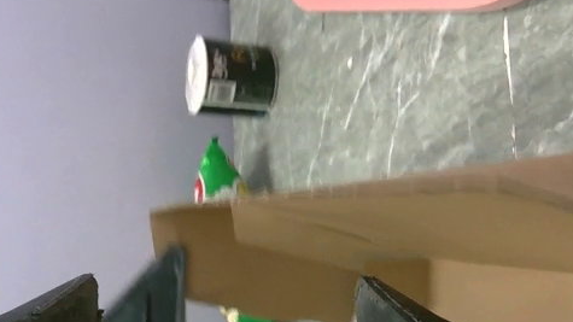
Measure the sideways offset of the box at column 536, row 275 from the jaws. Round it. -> 0.20 m right
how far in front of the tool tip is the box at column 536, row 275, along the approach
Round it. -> about 0.09 m
